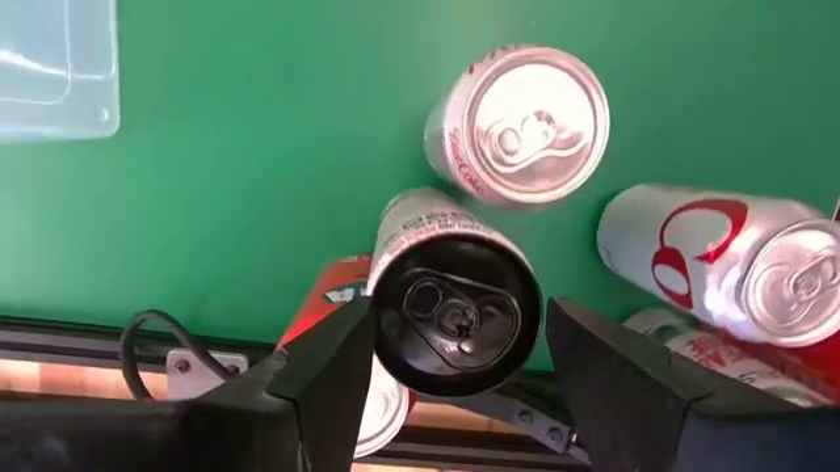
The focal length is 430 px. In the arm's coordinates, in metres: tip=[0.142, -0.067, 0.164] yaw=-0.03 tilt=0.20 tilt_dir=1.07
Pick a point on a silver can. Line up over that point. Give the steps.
Silver can: at (672, 329)
Spot straight below the gripper: (451, 293)
Offset right in the picture ≈ 0.163 m
Offset up in the picture ≈ -0.067 m
Picture right, in the arm's axes = (cos(yaw), sin(yaw)) = (cos(-0.03), sin(-0.03)) = (1.000, -0.030)
Picture up, in the arm's axes = (-sin(yaw), cos(yaw)) = (0.030, 1.000)
Move = offset right × picture right + offset up × picture up = 0.163 × (1.000, -0.030) + (-0.067) × (0.030, 1.000) = (0.161, -0.072) m
Target = tip + move = (0.142, -0.067) + (0.161, -0.072) = (0.303, -0.139) m
Distance to move = √(0.161² + (-0.072)²) = 0.176 m
Lined up already (within 0.02 m)? 0.176 ≥ 0.02, so no
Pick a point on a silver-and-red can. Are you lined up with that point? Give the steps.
Silver-and-red can: at (456, 302)
Spot straight below the gripper: (451, 293)
Offset right in the picture ≈ 0.001 m
Offset up in the picture ≈ -0.003 m
Picture right, in the arm's axes = (cos(yaw), sin(yaw)) = (cos(-0.03), sin(-0.03)) = (1.000, -0.030)
Picture up, in the arm's axes = (-sin(yaw), cos(yaw)) = (0.030, 1.000)
Move = offset right × picture right + offset up × picture up = 0.001 × (1.000, -0.030) + (-0.003) × (0.030, 1.000) = (0.001, -0.003) m
Target = tip + move = (0.142, -0.067) + (0.001, -0.003) = (0.143, -0.070) m
Distance to move = √(0.001² + (-0.003)²) = 0.003 m
Lined up (within 0.02 m)? 0.003 < 0.02, so yes
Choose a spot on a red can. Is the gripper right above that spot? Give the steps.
Red can: at (339, 286)
Spot straight below the gripper: (451, 293)
Offset right in the picture ≈ -0.045 m
Offset up in the picture ≈ -0.025 m
Picture right, in the arm's axes = (cos(yaw), sin(yaw)) = (cos(-0.03), sin(-0.03)) = (1.000, -0.030)
Picture up, in the arm's axes = (-sin(yaw), cos(yaw)) = (0.030, 1.000)
Move = offset right × picture right + offset up × picture up = -0.045 × (1.000, -0.030) + (-0.025) × (0.030, 1.000) = (-0.046, -0.024) m
Target = tip + move = (0.142, -0.067) + (-0.046, -0.024) = (0.096, -0.091) m
Distance to move = √((-0.046)² + (-0.024)²) = 0.052 m
Lined up (within 0.02 m)? 0.052 ≥ 0.02, so no
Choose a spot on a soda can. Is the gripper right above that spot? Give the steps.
Soda can: at (517, 125)
Spot straight below the gripper: (451, 293)
Offset right in the picture ≈ 0.028 m
Offset up in the picture ≈ 0.052 m
Picture right, in the arm's axes = (cos(yaw), sin(yaw)) = (cos(-0.03), sin(-0.03)) = (1.000, -0.030)
Picture up, in the arm's axes = (-sin(yaw), cos(yaw)) = (0.030, 1.000)
Move = offset right × picture right + offset up × picture up = 0.028 × (1.000, -0.030) + 0.052 × (0.030, 1.000) = (0.030, 0.051) m
Target = tip + move = (0.142, -0.067) + (0.030, 0.051) = (0.172, -0.016) m
Distance to move = √(0.030² + 0.051²) = 0.059 m
Lined up (within 0.02 m)? 0.059 ≥ 0.02, so no
